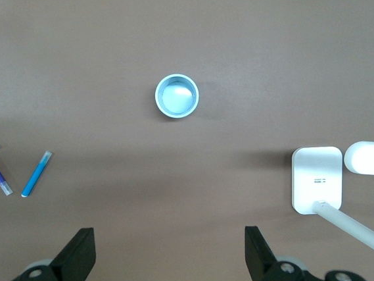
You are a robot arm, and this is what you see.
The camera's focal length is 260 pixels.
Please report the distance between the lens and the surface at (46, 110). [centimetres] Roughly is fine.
Somewhere near 63 cm.
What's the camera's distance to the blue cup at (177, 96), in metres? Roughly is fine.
0.61 m, roughly.
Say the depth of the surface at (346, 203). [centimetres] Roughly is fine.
About 65 cm.
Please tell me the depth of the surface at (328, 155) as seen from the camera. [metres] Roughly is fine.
Somewhere near 0.62 m.
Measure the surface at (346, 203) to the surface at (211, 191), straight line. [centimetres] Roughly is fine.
About 35 cm.
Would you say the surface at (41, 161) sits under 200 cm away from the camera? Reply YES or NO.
YES
